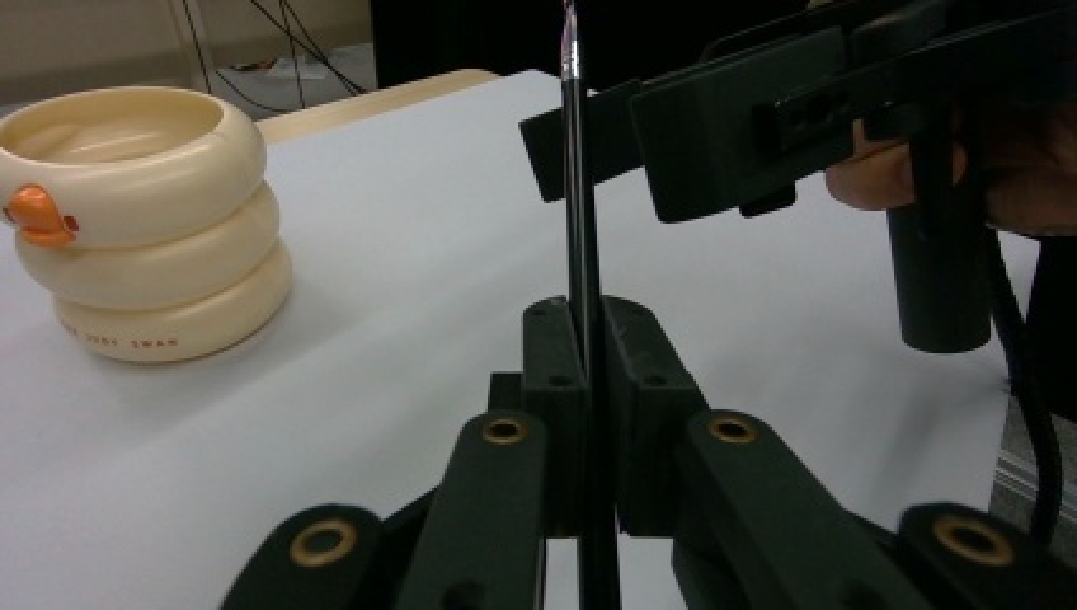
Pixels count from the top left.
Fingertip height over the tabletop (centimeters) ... 12.6
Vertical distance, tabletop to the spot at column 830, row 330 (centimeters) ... 0.0
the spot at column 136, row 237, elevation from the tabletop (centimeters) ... 7.4
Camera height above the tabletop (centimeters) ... 20.4
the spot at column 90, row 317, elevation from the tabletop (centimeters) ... 3.0
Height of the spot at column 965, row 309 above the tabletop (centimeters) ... 9.2
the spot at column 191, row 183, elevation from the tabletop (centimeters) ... 8.9
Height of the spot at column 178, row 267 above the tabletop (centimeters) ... 5.6
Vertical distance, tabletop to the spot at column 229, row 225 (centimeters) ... 6.5
